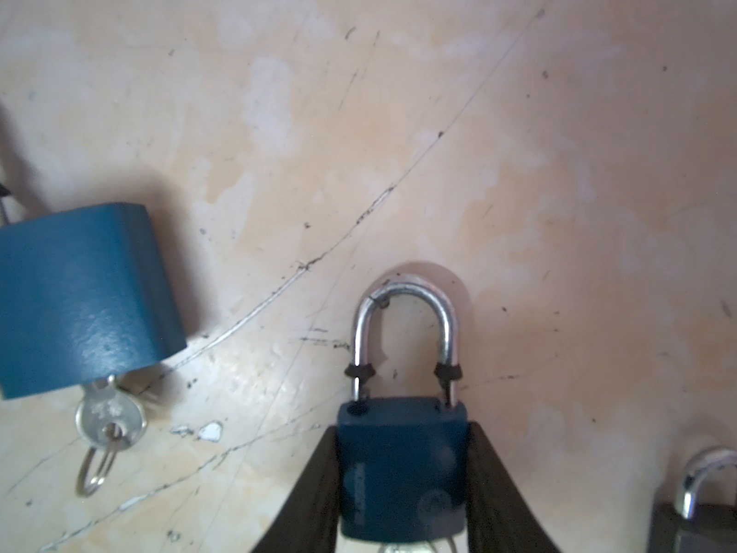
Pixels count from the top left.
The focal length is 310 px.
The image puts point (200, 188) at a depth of 9 cm.
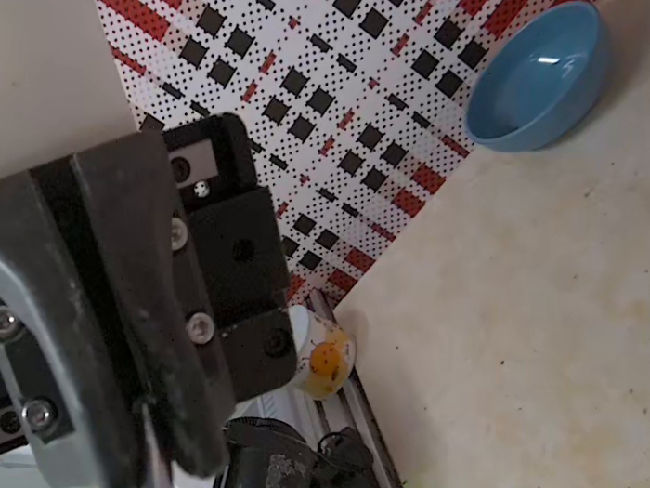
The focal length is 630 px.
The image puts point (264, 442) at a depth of 44 cm.
